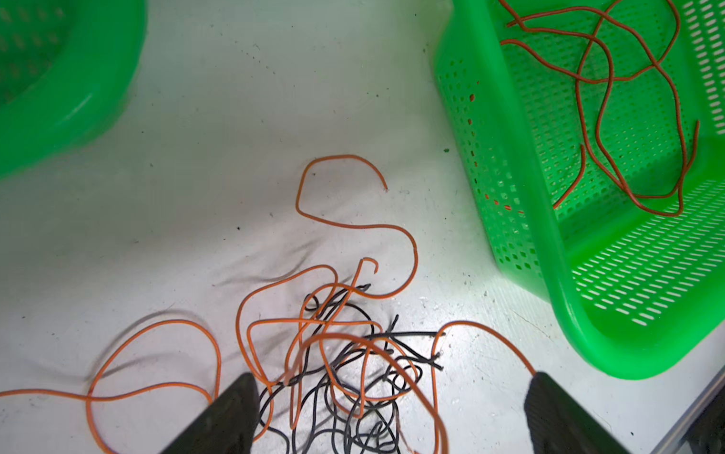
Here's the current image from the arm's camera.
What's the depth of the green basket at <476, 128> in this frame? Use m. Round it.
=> 0.20 m
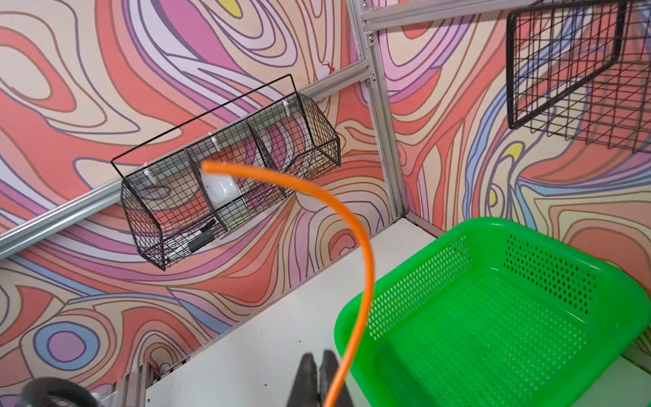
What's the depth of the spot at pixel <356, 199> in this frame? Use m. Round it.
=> 0.80 m
